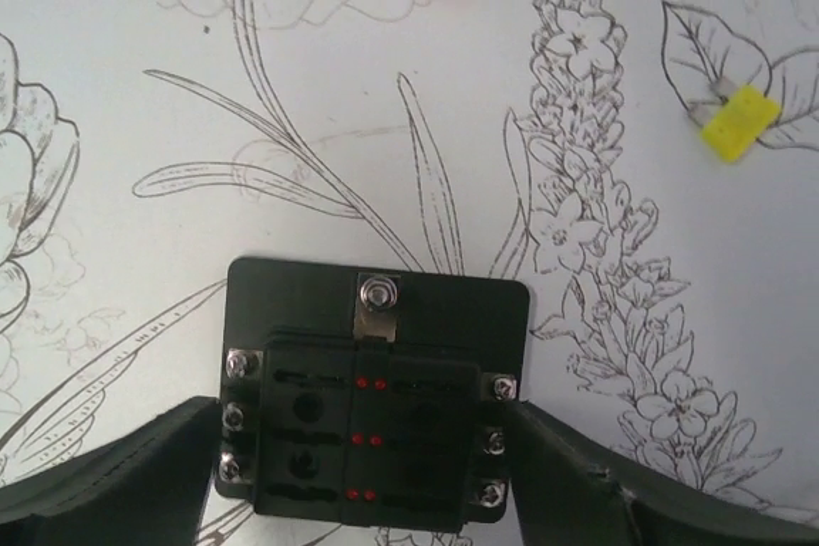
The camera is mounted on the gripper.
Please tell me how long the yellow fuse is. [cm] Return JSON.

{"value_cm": 1.9}

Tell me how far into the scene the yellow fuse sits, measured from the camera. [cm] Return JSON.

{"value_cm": 15.5}

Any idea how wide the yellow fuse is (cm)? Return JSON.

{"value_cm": 1.3}

